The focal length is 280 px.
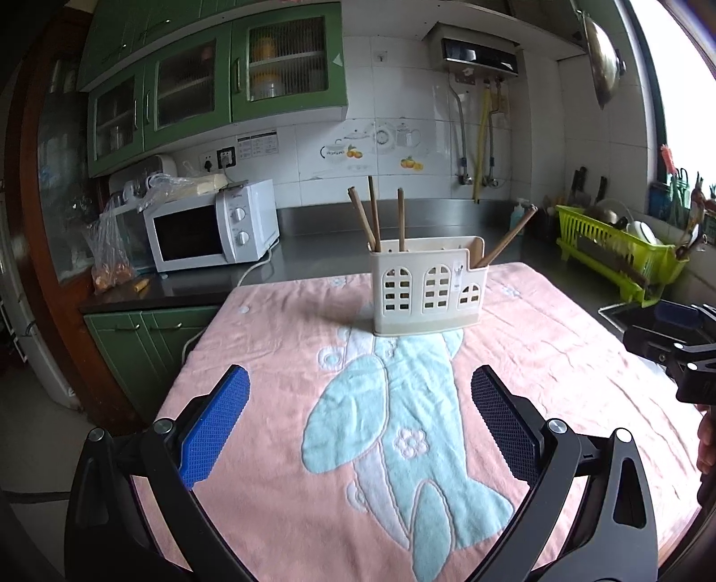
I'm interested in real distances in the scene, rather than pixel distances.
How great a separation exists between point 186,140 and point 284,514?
109.8 cm

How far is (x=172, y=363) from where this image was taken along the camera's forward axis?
777 millimetres

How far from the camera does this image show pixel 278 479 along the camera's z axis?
0.228 m

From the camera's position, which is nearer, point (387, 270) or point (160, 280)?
point (387, 270)

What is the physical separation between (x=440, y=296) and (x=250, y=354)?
32.1 cm

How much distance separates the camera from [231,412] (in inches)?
3.61

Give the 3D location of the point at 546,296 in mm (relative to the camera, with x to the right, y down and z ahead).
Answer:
(426, 15, 530)

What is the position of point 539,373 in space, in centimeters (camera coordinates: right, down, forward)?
(26.4, 12.4, 33.2)

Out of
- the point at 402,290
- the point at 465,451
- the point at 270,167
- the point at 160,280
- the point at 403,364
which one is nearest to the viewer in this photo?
the point at 465,451

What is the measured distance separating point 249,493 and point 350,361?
0.784 feet

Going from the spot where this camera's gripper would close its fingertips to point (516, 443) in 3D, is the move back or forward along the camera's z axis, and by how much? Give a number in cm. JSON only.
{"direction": "back", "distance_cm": 6.3}

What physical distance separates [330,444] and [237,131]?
1097mm

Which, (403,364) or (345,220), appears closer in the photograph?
(403,364)

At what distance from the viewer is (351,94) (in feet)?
3.073

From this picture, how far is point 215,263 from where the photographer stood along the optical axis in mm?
834

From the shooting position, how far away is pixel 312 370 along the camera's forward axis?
0.385 m

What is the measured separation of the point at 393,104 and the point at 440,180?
0.398 m

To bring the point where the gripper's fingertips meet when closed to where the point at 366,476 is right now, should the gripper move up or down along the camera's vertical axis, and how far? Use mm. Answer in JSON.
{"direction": "down", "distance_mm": 155}

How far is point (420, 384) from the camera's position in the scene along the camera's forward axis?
34.8 cm

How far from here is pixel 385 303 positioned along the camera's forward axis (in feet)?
1.410

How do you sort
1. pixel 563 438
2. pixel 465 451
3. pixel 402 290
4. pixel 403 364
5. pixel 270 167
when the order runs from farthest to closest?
pixel 270 167, pixel 402 290, pixel 403 364, pixel 465 451, pixel 563 438

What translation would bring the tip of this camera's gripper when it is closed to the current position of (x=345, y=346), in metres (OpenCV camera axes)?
(-0.024, 0.056, 0.305)

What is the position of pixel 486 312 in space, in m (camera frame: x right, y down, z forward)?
(0.242, 0.044, 0.492)

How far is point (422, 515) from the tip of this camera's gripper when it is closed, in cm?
19.4

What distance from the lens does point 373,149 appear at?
3.453 ft

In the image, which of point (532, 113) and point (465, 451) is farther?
point (532, 113)

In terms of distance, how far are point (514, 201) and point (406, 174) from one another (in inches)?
20.15
